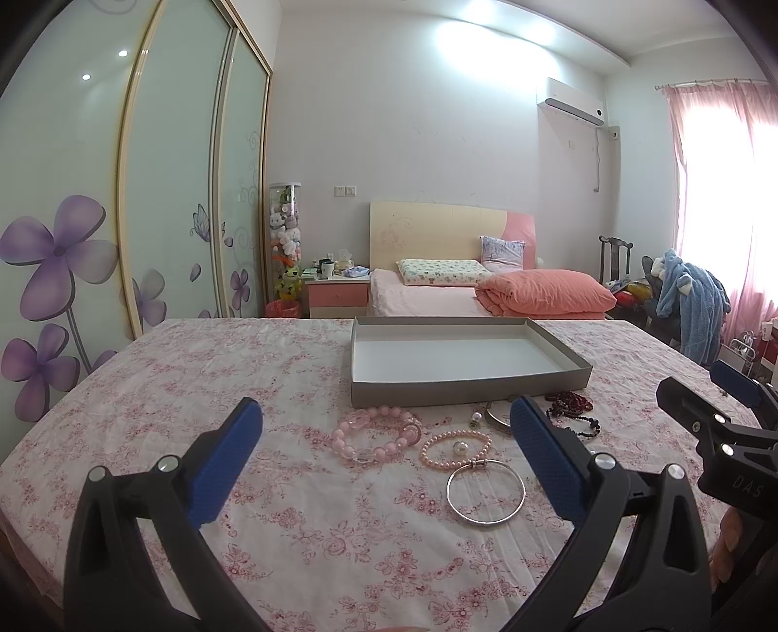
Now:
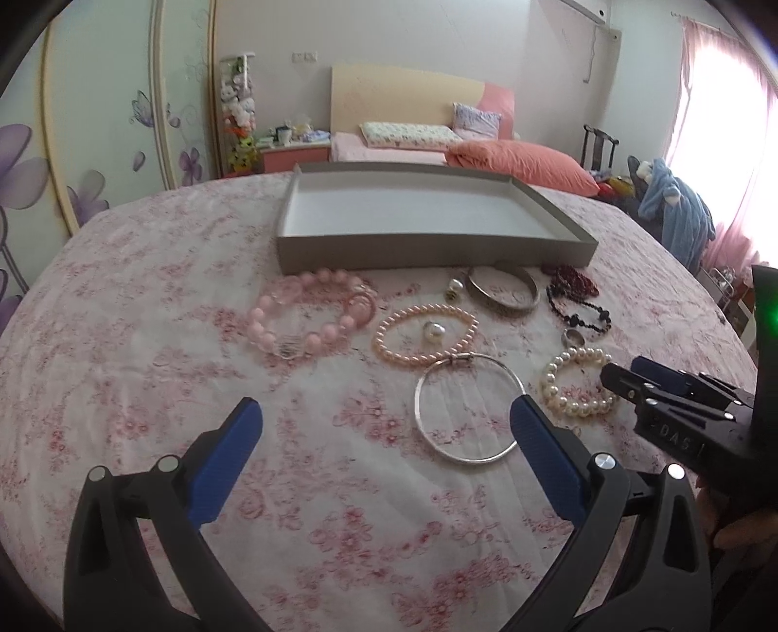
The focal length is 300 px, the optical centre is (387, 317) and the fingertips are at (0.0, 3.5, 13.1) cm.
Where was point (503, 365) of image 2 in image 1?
[508, 467]
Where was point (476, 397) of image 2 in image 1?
[488, 487]
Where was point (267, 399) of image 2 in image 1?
[349, 487]
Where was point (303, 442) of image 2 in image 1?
[373, 512]
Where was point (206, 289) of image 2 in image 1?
[293, 412]
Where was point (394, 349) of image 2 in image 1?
[434, 459]
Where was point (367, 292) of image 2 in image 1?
[416, 423]
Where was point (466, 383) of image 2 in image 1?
[481, 479]
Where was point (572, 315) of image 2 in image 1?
[566, 428]
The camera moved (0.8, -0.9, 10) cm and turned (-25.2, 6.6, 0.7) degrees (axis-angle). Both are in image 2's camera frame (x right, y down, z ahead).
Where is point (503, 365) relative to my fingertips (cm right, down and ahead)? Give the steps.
Match in image 1: (508, 467)
Lens distortion: too large to triangulate
Estimated depth: about 17.7 cm
Right of the camera: about 7.2 cm
Down from the camera: about 3.1 cm
From the fingertips = (right, down, depth) - fingertips = (7.2, 3.1, 17.7) - (0.0, 3.5, 13.1) = (7.2, -0.4, 4.6) cm
Between the fingers? no
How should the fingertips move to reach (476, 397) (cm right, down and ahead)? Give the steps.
Match in image 1: (488, 487)
Lens distortion: too large to triangulate
Estimated depth: about 16.4 cm
Right of the camera: about 5.1 cm
Down from the camera: about 4.7 cm
From the fingertips = (right, down, depth) - fingertips = (5.1, 4.7, 16.4) - (0.0, 3.5, 13.1) = (5.1, 1.2, 3.3) cm
Between the fingers? no
